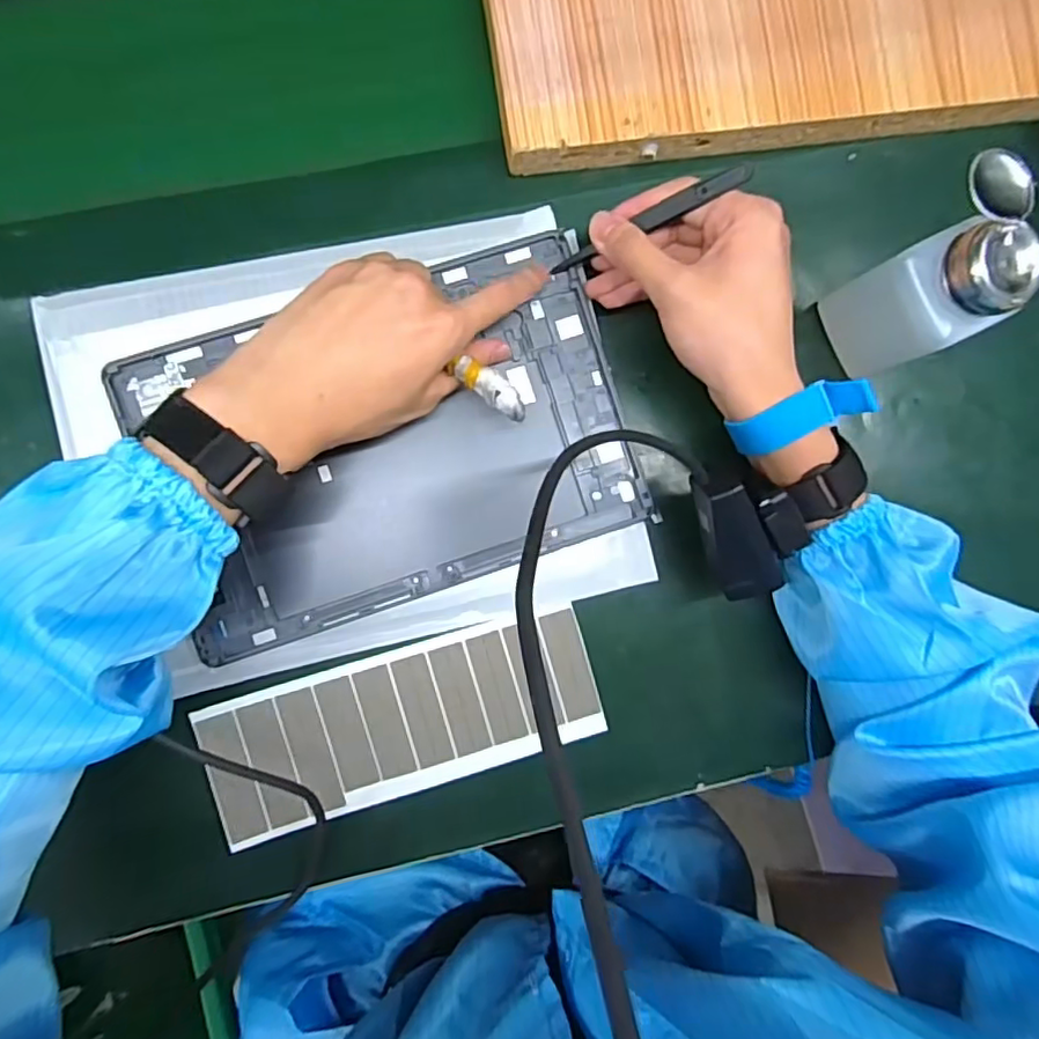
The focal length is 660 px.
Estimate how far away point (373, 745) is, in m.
0.37
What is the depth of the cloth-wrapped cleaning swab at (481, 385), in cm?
33.2
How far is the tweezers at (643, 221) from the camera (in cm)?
33.8
